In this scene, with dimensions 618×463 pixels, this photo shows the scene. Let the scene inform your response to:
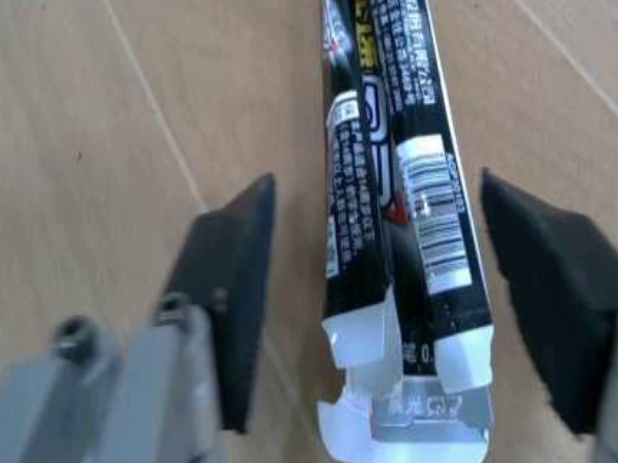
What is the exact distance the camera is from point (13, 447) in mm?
69

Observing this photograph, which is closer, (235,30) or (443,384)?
(443,384)

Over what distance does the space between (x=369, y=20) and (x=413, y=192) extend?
2.00 inches

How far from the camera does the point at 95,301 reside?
0.17 meters

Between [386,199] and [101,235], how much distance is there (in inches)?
4.36

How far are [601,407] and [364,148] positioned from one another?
0.272 feet

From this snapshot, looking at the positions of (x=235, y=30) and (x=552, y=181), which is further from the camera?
(x=235, y=30)

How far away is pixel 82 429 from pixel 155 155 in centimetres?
11.6

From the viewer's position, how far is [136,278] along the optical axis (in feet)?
0.57

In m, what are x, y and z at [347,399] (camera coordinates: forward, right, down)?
(0.135, 0.011, 0.036)

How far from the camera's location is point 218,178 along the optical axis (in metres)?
0.18

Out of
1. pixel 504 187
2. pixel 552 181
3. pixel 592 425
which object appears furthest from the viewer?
pixel 552 181

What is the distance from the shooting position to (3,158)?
0.20 m

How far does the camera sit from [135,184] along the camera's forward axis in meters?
0.18

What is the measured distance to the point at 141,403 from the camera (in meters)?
0.07

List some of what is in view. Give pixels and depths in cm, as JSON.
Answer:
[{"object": "dark stick wrapper", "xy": [386, 131], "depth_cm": 14.7}]

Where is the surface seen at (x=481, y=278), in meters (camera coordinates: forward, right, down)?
(0.132, 0.050, 0.010)

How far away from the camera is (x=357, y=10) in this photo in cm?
15.8
